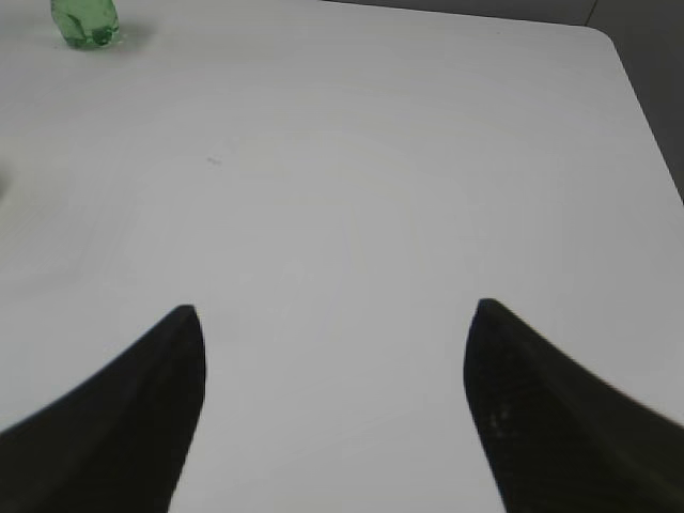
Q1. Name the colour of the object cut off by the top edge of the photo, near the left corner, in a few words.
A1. Translucent green

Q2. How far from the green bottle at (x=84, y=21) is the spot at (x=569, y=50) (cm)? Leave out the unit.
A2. 49.4

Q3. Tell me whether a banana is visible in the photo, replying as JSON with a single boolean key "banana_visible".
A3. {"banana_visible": false}

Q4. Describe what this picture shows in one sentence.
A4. Two dark gripper fingers reach over a mostly empty white tabletop, with part of a green, see-through object at the top left.

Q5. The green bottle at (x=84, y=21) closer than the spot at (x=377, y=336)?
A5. No.

